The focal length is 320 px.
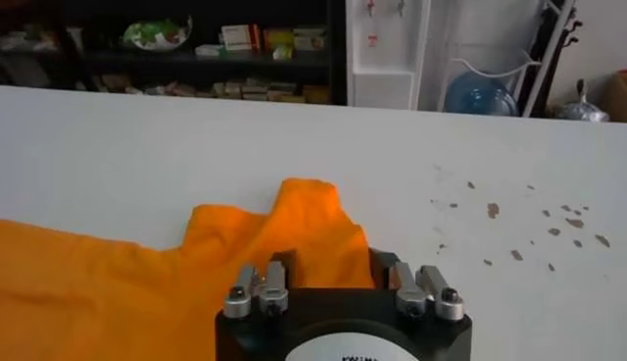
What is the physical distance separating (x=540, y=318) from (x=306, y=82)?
1705 mm

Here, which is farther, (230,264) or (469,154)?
(469,154)

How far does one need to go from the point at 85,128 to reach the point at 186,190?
21.9cm

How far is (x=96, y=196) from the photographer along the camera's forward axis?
30.4 cm

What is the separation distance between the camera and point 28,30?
77.99 inches

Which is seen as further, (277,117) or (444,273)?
(277,117)

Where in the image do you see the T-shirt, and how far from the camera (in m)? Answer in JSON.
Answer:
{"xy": [118, 284], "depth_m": 0.226}

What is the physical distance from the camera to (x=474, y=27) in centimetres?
143.1

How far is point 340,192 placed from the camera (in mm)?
282

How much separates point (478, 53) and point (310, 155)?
4.932ft

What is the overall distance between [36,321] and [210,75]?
75.02 inches

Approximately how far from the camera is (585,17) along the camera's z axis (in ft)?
4.338

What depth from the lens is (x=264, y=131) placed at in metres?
0.367

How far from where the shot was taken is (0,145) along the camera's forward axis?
39.3cm

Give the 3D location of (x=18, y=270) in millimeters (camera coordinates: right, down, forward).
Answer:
(-229, 68, 244)

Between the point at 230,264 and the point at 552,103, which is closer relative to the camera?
the point at 230,264

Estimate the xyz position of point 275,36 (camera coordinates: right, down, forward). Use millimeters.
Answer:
(-205, -712, 1575)

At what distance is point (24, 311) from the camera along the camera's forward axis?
8.53 inches
